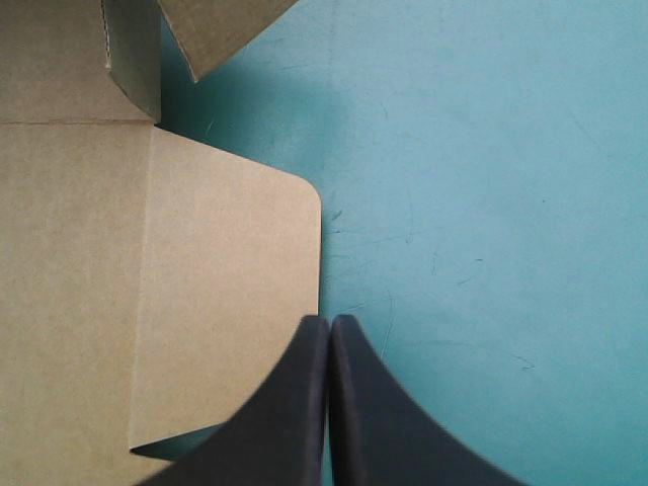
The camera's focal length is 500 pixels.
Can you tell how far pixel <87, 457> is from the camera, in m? roughly 0.250 m
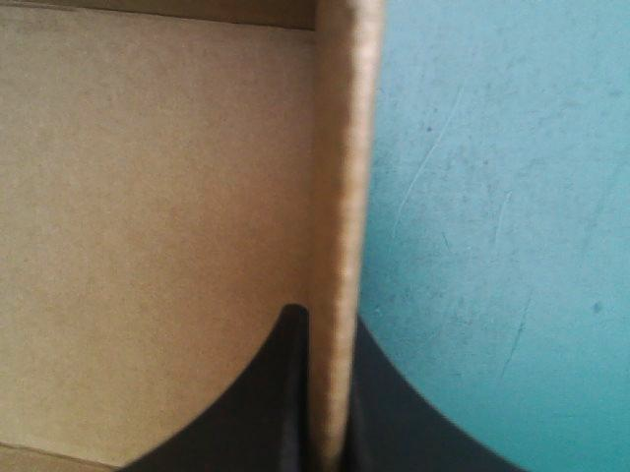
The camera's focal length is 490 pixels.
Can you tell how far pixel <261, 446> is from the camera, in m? roughly 0.064 m
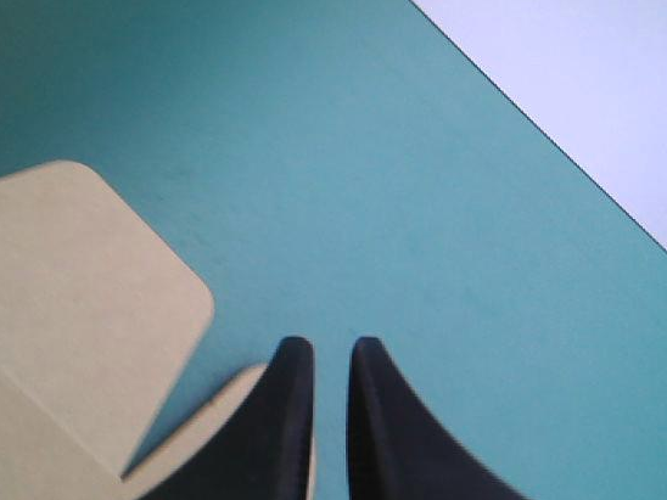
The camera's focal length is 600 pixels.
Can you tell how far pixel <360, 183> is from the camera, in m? roughly 0.390 m
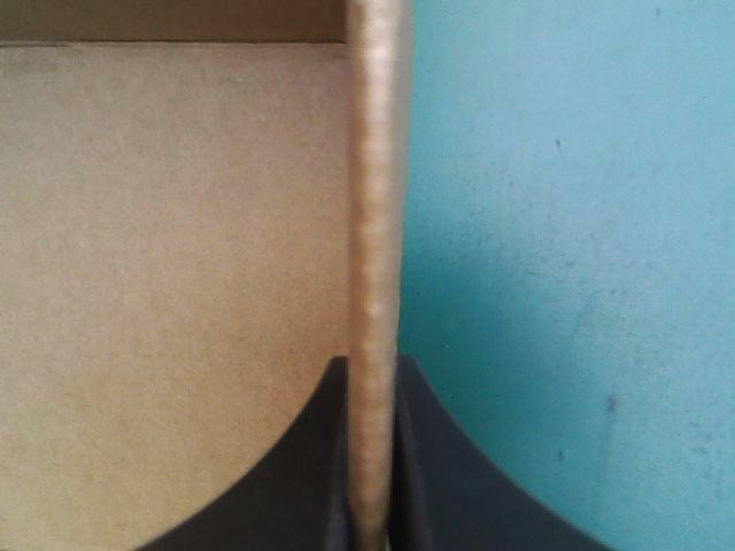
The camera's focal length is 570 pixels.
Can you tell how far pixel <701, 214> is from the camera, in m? roughly 0.298 m
